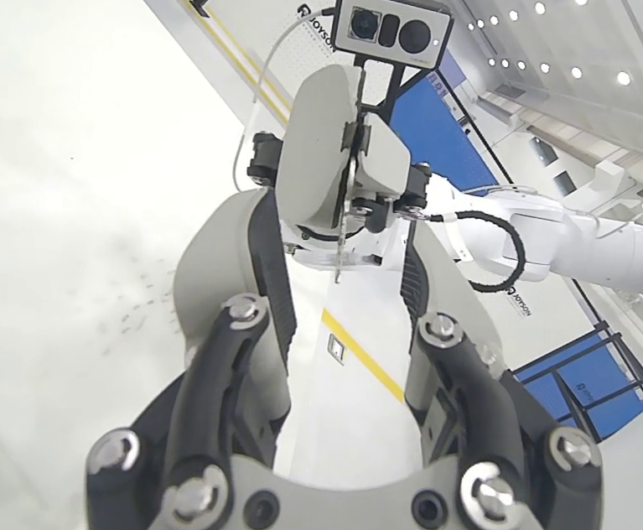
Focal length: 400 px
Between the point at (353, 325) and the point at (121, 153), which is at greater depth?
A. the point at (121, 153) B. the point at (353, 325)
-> B
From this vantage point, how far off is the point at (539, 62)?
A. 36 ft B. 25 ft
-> B
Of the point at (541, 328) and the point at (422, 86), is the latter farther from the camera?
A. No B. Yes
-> A
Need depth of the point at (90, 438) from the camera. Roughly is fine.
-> 1 ft
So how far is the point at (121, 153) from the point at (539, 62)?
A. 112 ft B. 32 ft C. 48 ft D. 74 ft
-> B
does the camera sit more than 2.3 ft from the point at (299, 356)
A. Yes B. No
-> B
